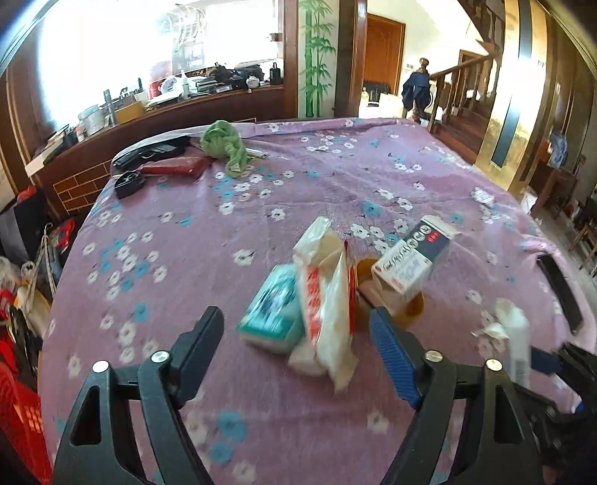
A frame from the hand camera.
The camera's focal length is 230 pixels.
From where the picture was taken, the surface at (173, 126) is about 58.9 cm away.
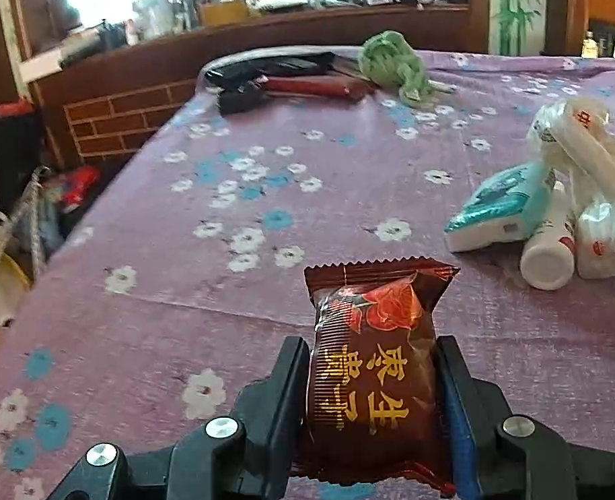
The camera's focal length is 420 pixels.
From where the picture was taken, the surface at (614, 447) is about 12.1 cm away.
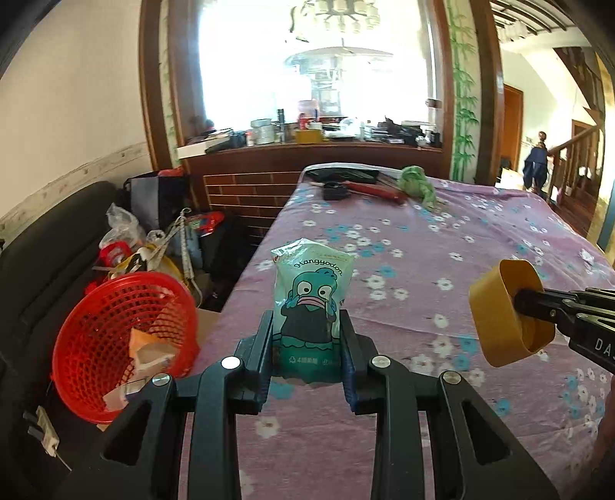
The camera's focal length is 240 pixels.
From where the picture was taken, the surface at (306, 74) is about 83.6 cm away.
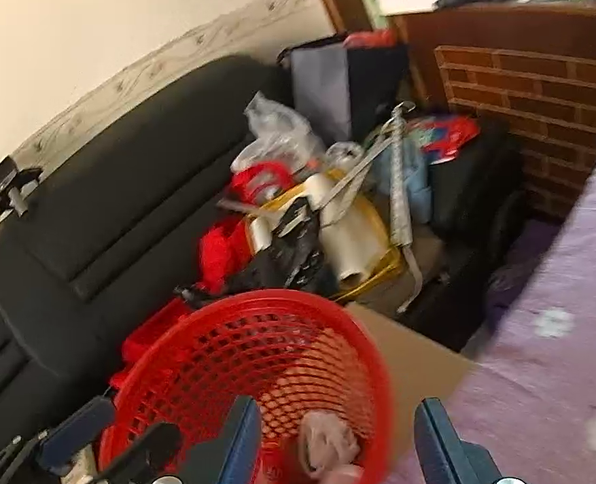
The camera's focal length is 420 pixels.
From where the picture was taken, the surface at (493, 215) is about 90.5 cm away.
